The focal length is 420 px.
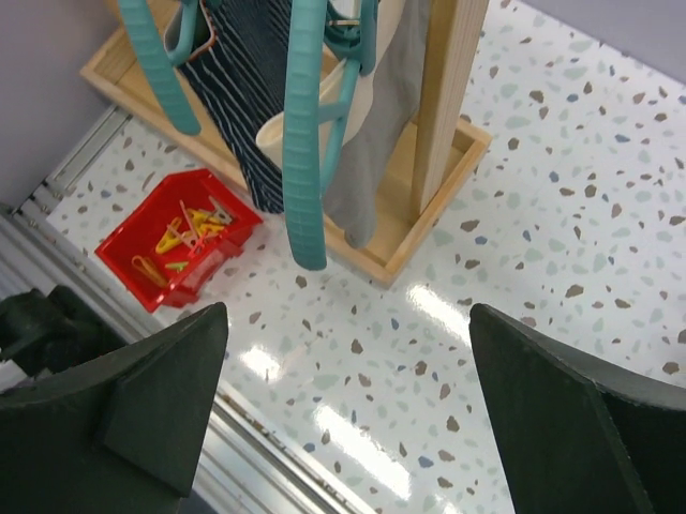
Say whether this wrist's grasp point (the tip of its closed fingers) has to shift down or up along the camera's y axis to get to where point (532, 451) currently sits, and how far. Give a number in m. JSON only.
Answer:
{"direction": "down", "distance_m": 0.027}

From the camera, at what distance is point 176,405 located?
0.106 m

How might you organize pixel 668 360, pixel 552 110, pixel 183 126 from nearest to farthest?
pixel 183 126 → pixel 668 360 → pixel 552 110

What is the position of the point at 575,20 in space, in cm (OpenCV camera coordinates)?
(32.5, -35.3, 60.5)

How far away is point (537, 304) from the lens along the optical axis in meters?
0.540

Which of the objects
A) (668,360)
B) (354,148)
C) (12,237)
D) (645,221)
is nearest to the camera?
(354,148)

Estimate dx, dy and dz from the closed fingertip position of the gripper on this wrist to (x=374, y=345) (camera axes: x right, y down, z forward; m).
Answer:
(0.032, 0.089, 0.403)

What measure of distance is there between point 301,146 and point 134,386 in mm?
90

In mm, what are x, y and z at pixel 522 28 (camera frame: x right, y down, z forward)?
(255, -351, 621)

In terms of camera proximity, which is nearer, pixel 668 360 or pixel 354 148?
pixel 354 148

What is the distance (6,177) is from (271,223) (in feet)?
1.408

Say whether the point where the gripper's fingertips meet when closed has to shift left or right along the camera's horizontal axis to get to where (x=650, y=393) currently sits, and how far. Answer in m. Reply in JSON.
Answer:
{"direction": "right", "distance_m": 0.052}

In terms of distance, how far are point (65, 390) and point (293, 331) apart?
500 millimetres

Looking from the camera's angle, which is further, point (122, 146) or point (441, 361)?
point (122, 146)

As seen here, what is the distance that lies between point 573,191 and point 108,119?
0.724 meters

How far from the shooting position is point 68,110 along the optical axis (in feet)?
2.171

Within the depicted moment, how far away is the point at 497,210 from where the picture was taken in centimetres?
57.0

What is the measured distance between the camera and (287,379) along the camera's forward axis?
556 mm

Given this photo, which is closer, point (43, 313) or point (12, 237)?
point (43, 313)

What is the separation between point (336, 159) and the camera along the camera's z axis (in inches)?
7.48

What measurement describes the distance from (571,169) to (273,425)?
526mm

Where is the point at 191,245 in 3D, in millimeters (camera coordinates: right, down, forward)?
(-223, -25, 586)

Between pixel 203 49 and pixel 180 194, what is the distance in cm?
39.2

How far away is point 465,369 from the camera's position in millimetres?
534

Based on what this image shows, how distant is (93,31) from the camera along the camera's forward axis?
24.62 inches

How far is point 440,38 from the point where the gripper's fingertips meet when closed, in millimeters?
175

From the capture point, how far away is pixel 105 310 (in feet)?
1.989
